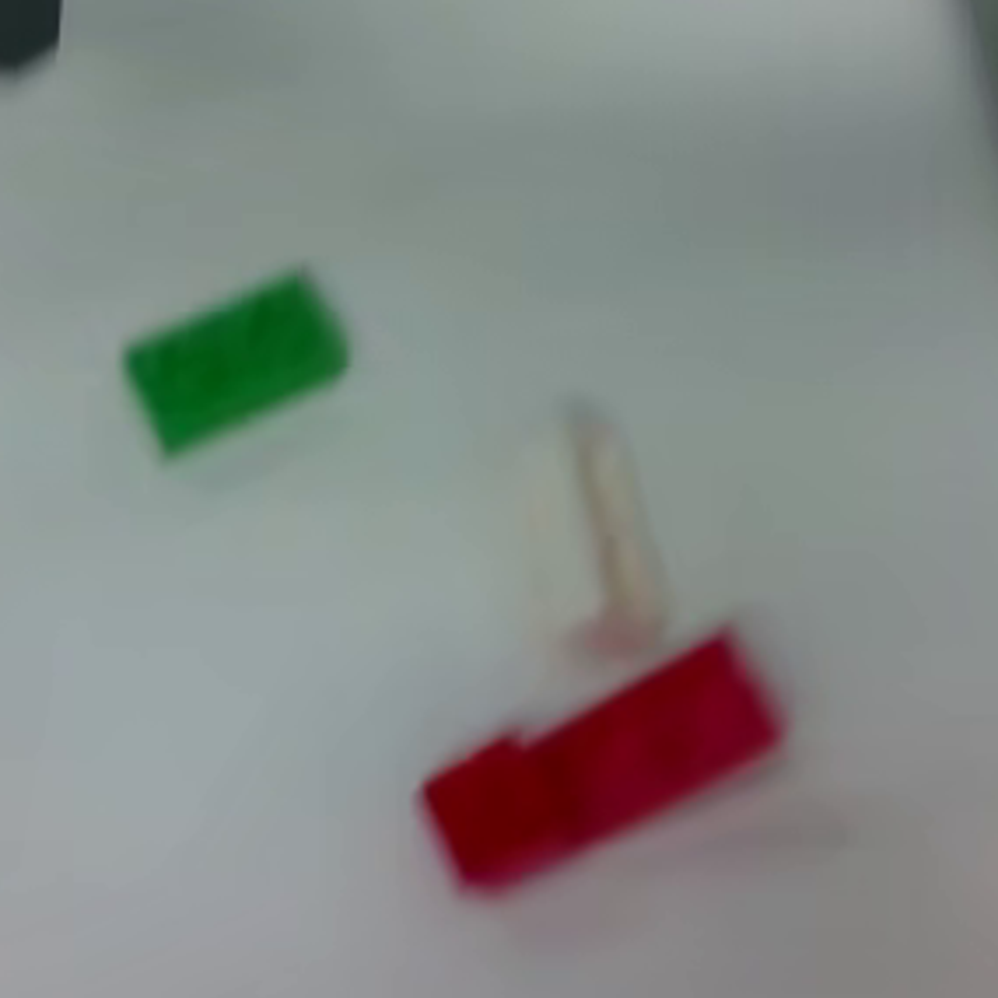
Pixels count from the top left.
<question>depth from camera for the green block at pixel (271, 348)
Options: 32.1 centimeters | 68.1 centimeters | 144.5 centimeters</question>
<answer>32.1 centimeters</answer>
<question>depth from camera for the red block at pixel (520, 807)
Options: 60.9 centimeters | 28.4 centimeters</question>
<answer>28.4 centimeters</answer>
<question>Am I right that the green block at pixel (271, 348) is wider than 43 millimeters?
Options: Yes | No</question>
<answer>No</answer>
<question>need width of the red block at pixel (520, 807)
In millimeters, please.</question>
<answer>16 millimeters.</answer>
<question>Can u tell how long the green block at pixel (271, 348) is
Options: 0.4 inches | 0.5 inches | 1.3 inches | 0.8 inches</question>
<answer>1.3 inches</answer>
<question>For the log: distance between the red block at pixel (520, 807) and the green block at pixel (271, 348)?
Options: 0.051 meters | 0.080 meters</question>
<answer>0.080 meters</answer>
